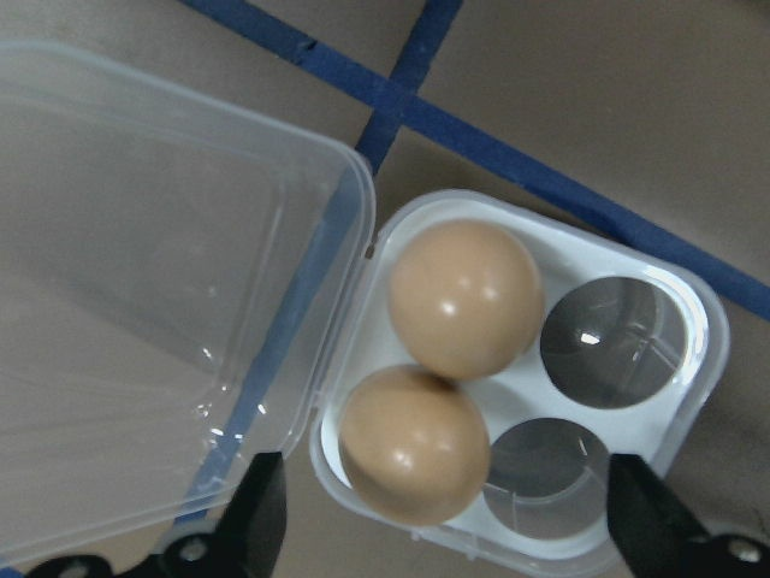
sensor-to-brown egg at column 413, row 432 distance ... 14.4 centimeters
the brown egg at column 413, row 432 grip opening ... 4.2 centimeters
